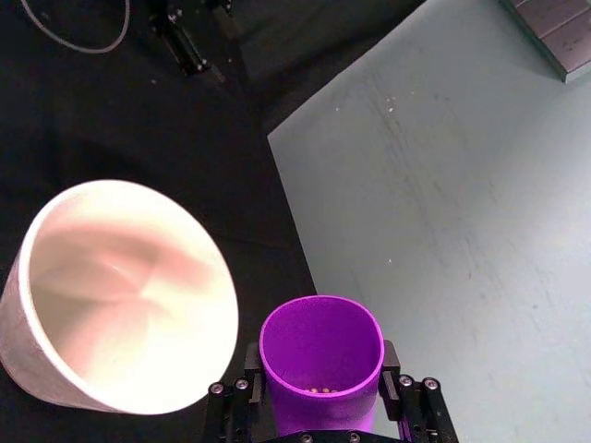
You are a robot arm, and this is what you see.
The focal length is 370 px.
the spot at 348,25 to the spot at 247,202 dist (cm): 56.4
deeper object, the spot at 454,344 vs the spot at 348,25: spot at 348,25
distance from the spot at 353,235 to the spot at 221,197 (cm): 44.4
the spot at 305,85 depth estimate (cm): 85.0
